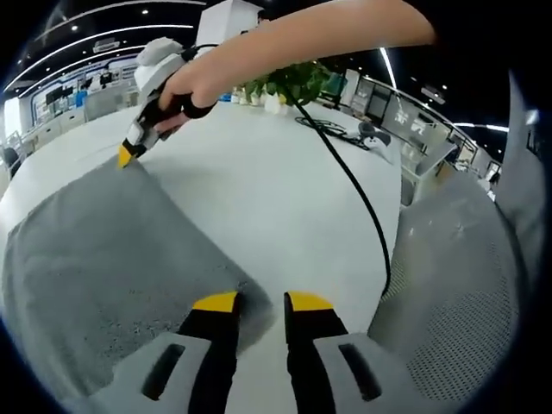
Which is more close to camera, pixel (240, 257) or pixel (266, 113)?
(A) pixel (240, 257)
(B) pixel (266, 113)
(A) pixel (240, 257)
Pixel (340, 291) — depth?
(A) 30.4 cm
(B) 15.2 cm
(B) 15.2 cm
What is the distance between the camera and pixel (272, 66)?
(A) 12.9 cm
(B) 21.6 cm
(A) 12.9 cm
